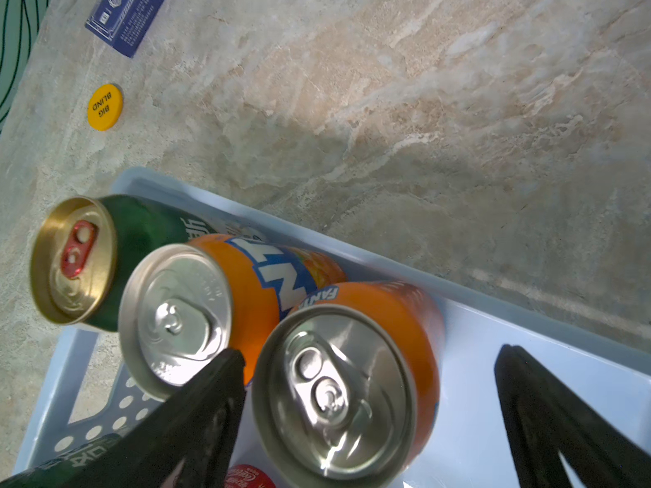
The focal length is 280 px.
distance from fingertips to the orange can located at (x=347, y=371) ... 1.8 cm
